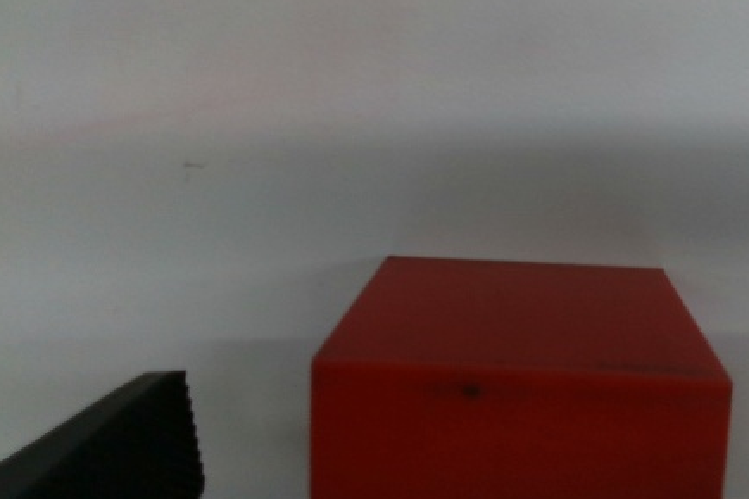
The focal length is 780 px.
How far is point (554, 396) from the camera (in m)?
0.102
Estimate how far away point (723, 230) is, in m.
0.145
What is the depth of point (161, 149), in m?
0.147
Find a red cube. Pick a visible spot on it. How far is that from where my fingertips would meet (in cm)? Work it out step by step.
Where the fingertips would meet: at (533, 418), depth ≈ 11.9 cm
Red cube: at (522, 394), depth ≈ 10.2 cm
Ahead = object depth - fingertip depth = 10.2 - 11.9 = -1.7 cm
Right of the fingertips ≈ -0.2 cm
Down from the fingertips ≈ -0.8 cm
Total distance = sqrt(ahead^2 + right^2 + down^2) = sqrt((-1.7)^2 + (-0.2)^2 + (-0.8)^2) = 1.9 cm
